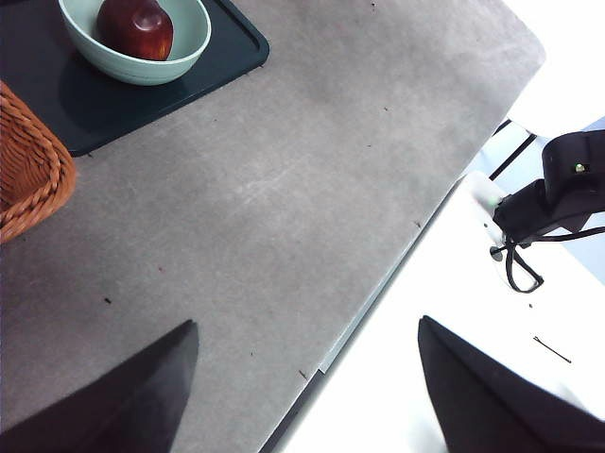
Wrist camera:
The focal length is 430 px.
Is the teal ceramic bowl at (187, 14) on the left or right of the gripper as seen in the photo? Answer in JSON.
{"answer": "left"}
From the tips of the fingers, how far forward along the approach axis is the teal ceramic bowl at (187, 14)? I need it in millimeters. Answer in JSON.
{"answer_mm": 340}
